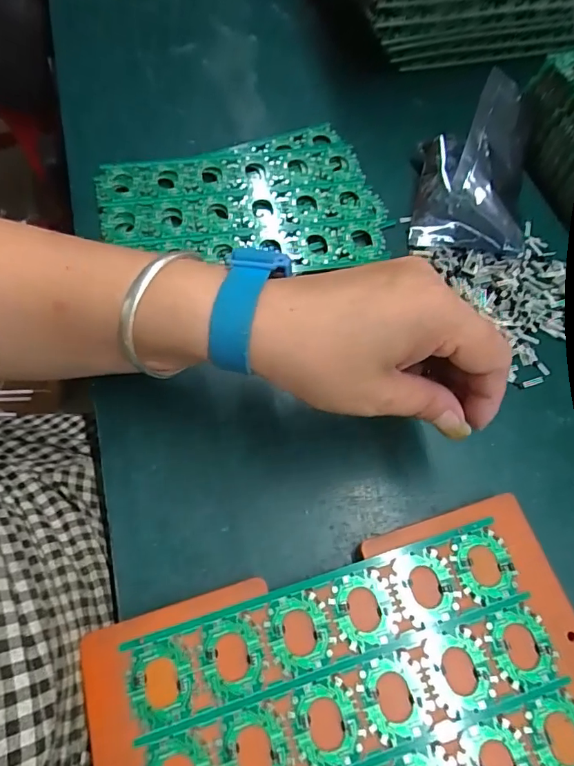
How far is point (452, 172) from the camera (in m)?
0.33
